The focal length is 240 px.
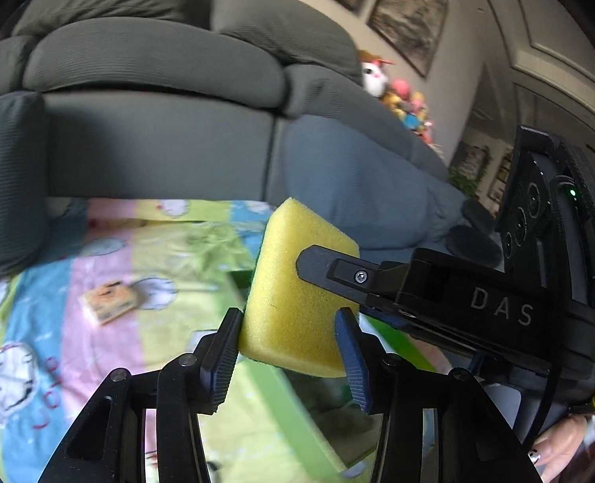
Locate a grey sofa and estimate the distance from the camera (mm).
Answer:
(154, 111), 437 mm

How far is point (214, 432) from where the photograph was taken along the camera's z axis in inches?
7.09

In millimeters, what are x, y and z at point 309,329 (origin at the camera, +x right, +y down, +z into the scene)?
(6, 43, 112)

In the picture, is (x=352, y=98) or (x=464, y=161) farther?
(x=464, y=161)

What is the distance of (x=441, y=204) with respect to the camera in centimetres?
111.2

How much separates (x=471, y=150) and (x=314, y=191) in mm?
4573

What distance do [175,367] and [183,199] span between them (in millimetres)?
559

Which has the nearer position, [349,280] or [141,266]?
[349,280]

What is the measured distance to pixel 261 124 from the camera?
0.622 metres

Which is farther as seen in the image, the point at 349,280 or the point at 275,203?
the point at 275,203

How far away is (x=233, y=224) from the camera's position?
590mm

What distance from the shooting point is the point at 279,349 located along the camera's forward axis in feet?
0.337

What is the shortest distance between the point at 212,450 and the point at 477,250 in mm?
1491

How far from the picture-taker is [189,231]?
499mm

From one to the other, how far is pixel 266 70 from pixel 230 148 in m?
0.236

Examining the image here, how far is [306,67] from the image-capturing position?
1.999 ft

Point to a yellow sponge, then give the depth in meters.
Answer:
[293, 293], 0.117 meters

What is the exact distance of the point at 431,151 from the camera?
121.9 centimetres

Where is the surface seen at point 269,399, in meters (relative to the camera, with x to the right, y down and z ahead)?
(-0.028, 0.167, 0.219)

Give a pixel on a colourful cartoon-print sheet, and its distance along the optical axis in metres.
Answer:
(107,304), 0.240 metres
